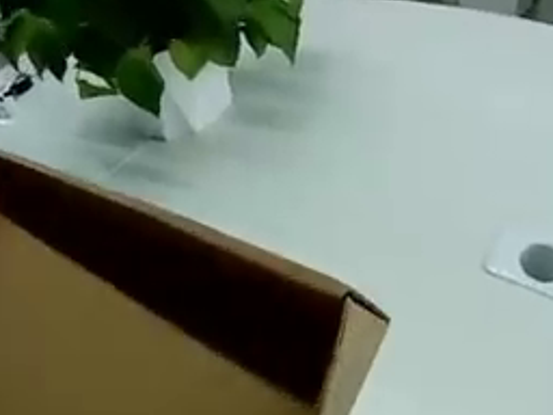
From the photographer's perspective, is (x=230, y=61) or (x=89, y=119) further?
(x=89, y=119)

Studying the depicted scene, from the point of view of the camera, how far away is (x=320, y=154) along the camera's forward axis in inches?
19.23

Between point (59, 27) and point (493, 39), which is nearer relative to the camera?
point (59, 27)

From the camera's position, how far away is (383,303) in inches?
13.03

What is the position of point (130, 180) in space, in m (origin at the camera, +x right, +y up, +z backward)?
(-0.178, 0.037, -0.541)

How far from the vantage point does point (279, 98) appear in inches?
23.80

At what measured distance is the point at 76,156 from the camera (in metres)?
0.634

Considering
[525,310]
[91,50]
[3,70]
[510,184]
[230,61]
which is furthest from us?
[3,70]

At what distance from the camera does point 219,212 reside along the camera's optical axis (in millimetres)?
451

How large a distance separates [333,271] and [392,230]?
6.6cm

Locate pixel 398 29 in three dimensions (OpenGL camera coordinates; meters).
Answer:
(0.204, 0.312, -0.723)

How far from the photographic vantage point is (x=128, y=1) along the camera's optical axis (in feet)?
1.358

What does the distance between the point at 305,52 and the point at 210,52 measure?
278 mm

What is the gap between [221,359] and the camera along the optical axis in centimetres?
15.9

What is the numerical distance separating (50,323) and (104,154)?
0.438m

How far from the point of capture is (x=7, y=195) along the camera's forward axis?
0.922 ft

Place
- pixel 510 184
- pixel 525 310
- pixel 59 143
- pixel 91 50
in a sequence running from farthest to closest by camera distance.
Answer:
pixel 59 143
pixel 91 50
pixel 510 184
pixel 525 310

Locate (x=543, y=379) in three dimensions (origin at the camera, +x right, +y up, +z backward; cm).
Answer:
(18.1, -11.0, -25.3)

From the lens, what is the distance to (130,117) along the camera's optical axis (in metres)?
0.679

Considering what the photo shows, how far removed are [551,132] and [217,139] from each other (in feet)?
1.306

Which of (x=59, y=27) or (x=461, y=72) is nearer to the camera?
(x=59, y=27)

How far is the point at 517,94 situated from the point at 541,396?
0.403 metres
